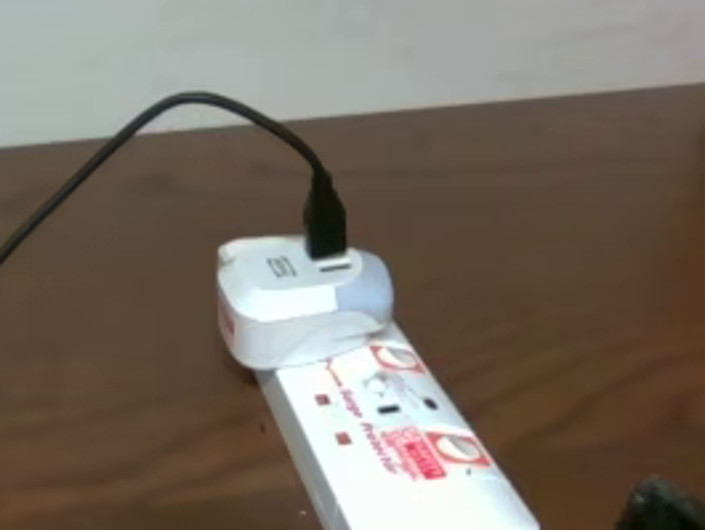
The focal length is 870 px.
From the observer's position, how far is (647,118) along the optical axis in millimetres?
698

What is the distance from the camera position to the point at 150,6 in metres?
0.571

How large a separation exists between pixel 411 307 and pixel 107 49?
285 mm

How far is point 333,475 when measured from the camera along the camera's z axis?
1.015ft

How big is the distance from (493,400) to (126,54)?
34.9cm

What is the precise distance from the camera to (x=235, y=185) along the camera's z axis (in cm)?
55.6

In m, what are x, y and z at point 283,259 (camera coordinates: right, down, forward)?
(-0.030, -0.002, 0.362)

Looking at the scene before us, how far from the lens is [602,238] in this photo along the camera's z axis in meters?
0.533

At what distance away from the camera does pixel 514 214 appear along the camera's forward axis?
551 millimetres

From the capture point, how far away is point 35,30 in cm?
55.0

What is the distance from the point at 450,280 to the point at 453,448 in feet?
0.528

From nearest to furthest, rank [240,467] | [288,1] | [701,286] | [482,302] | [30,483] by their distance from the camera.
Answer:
1. [30,483]
2. [240,467]
3. [482,302]
4. [701,286]
5. [288,1]

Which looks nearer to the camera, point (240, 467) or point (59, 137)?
point (240, 467)

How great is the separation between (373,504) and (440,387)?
78 mm

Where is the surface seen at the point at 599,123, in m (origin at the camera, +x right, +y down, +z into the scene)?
(0.173, -0.102, 0.683)

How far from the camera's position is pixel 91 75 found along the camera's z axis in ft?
1.902

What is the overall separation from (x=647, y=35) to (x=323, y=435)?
518 millimetres

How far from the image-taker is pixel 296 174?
0.574m

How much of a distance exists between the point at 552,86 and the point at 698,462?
40.5 cm

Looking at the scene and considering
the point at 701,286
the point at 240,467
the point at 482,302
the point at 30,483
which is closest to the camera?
the point at 30,483

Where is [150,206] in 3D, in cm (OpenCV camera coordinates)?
(-12.4, -3.6, 52.2)

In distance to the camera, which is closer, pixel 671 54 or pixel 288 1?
pixel 288 1

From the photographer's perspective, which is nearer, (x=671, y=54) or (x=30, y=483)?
(x=30, y=483)
